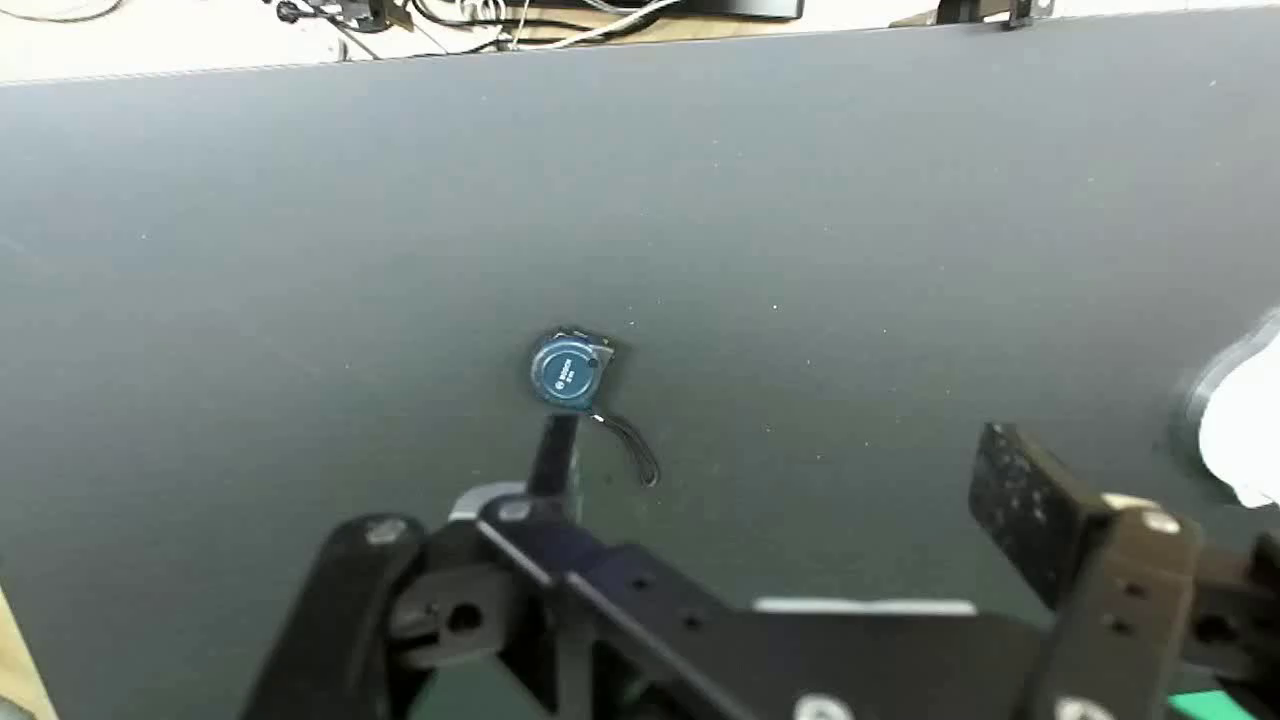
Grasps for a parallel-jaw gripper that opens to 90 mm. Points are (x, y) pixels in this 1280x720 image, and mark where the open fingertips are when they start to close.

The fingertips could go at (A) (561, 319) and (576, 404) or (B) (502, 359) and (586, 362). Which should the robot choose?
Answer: A

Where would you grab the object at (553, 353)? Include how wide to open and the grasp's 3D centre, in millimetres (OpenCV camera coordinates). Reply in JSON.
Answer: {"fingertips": [[521, 361], [622, 362]], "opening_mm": 83, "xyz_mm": [-60, -1, 612]}

